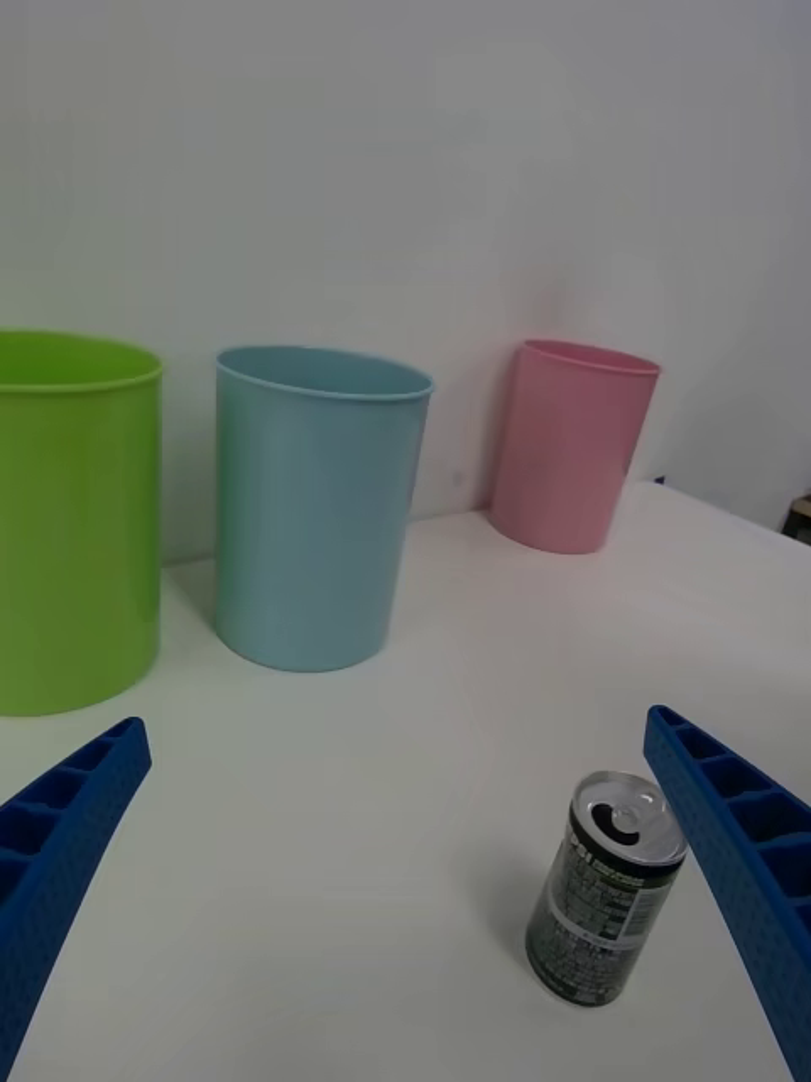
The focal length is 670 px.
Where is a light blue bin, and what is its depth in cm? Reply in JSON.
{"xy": [313, 502], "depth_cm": 45.7}
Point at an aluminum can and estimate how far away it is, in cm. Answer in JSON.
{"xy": [605, 890], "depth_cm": 28.3}
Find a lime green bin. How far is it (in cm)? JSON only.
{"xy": [65, 516], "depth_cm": 38.8}
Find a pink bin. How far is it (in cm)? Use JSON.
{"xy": [570, 443], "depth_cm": 74.0}
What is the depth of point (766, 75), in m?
0.843
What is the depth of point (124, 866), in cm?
35.1
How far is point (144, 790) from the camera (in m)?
0.399
